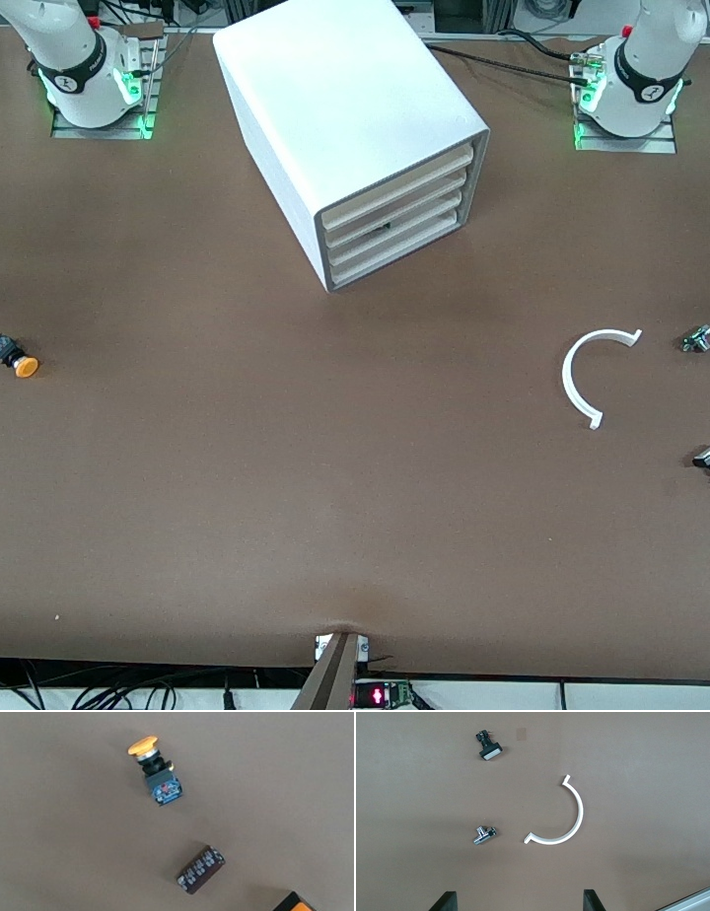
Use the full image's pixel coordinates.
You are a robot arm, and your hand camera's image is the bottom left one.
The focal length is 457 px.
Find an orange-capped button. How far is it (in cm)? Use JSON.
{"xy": [154, 769], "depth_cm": 54.7}
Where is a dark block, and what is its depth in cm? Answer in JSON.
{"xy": [200, 868], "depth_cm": 57.6}
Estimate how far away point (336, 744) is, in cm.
56.9
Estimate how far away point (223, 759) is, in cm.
57.1
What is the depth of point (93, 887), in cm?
60.5
